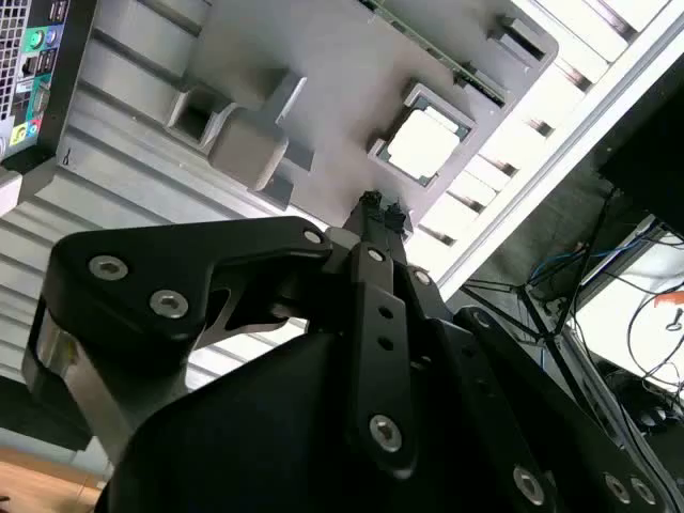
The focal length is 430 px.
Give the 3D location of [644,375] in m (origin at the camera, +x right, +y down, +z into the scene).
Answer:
(1.088, 0.432, 1.496)

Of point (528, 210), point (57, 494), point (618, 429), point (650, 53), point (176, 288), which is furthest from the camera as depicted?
point (618, 429)

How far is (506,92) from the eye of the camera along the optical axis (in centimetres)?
28.6

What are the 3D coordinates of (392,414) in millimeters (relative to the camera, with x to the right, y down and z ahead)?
(8, 26, 68)

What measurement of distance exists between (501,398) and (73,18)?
0.340 meters

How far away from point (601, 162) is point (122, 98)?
1.287m

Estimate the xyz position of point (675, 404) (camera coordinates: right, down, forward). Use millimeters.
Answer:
(1321, 590, 1649)

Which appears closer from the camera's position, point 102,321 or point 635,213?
point 102,321

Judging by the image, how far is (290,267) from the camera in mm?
107

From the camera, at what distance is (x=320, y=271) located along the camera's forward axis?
11.3 centimetres

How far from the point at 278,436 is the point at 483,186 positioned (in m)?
0.330

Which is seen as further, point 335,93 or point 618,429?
point 618,429

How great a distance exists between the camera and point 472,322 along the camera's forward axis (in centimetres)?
11.5

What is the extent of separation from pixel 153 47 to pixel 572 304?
3.912ft

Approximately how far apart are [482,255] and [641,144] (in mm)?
1035

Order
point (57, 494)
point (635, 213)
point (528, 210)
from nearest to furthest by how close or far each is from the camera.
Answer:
1. point (528, 210)
2. point (57, 494)
3. point (635, 213)

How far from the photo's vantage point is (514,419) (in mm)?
80

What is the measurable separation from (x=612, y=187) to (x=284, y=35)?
1283mm

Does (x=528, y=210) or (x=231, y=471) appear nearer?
(x=231, y=471)

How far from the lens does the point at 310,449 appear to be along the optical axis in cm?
6.4

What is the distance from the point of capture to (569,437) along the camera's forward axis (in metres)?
0.088

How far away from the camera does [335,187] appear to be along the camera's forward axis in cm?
35.1

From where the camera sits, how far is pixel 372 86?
0.307 metres
